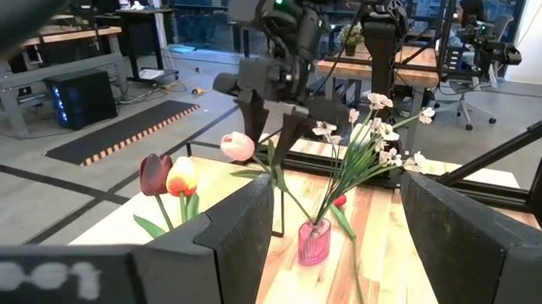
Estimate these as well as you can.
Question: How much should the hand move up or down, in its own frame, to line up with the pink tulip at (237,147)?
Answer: Move 9.7 centimetres down.

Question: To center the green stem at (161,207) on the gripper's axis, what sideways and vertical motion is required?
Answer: Move 17.6 centimetres left and 14.1 centimetres down.

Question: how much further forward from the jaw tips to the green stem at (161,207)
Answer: 19.9 centimetres in the pointing direction.

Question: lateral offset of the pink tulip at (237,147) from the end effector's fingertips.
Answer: That's 10.5 centimetres left.

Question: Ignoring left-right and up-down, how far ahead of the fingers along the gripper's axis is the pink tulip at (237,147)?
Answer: About 26.8 centimetres.

